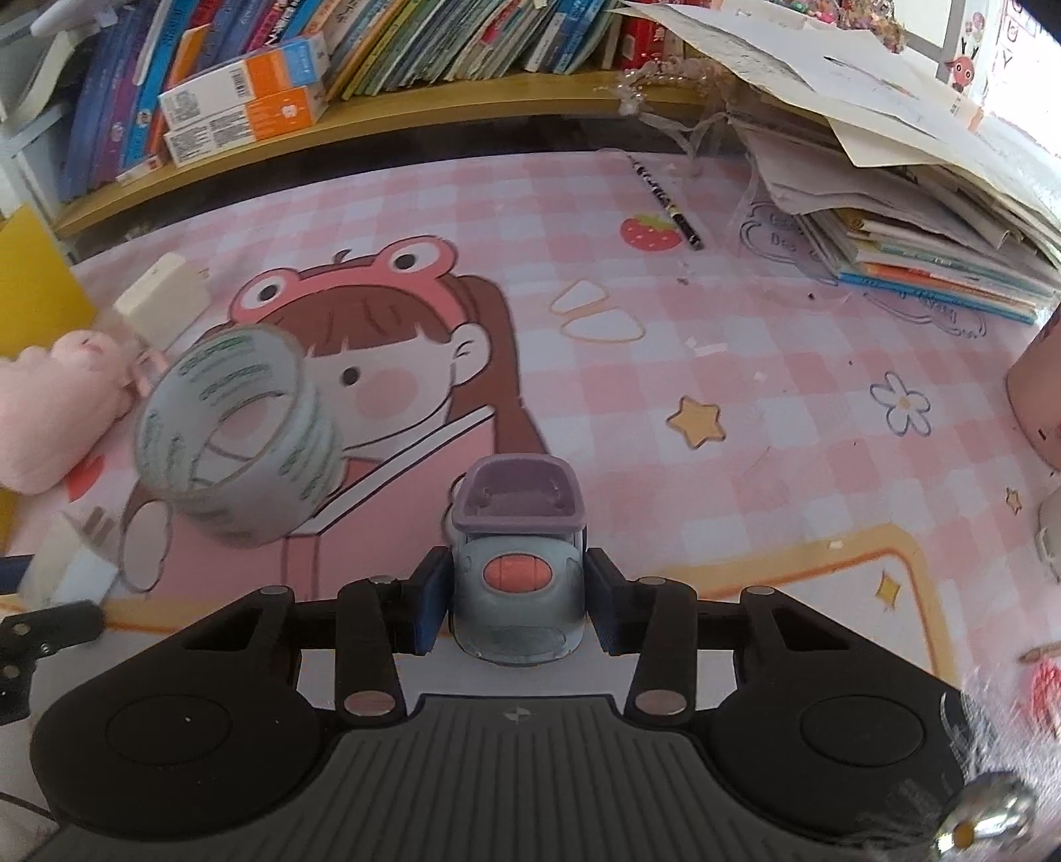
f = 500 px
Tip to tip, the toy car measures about 58 millimeters.
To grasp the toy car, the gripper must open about 33 millimeters.
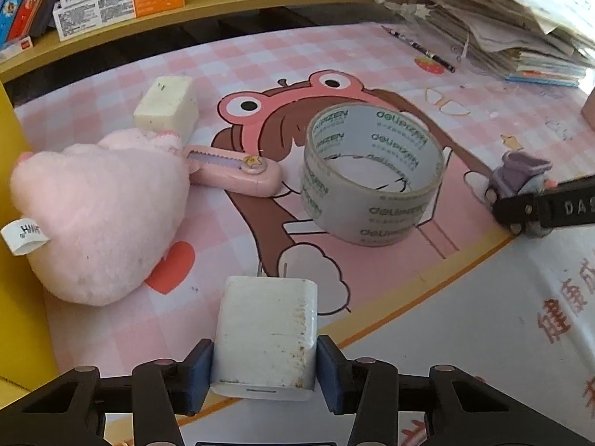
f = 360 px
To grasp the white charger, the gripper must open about 40 millimeters.
